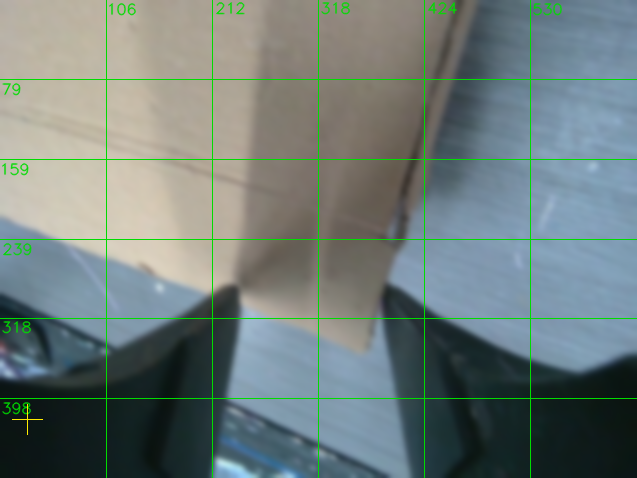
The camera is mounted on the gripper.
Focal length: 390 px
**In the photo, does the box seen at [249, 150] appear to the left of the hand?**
yep

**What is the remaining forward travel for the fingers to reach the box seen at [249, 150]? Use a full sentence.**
Along the gripper's pointing direction, the box seen at [249, 150] lies ahead of the fingertips by 2.1 centimetres.

